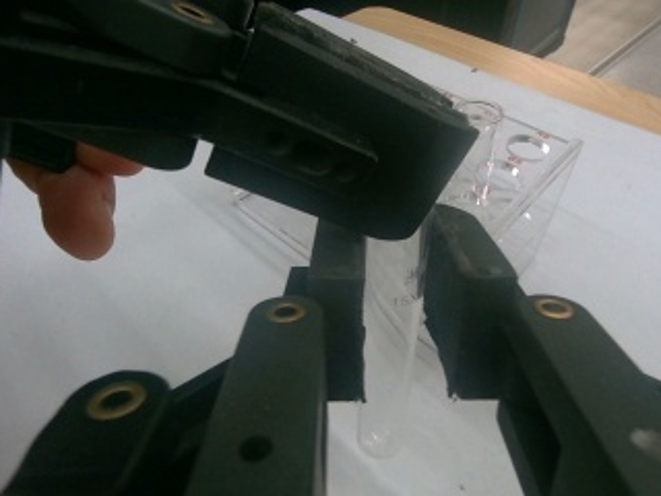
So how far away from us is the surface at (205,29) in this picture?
About 3.0 inches.
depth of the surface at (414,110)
3.3 inches, roughly.
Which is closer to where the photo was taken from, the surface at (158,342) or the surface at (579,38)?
The surface at (158,342), I think.
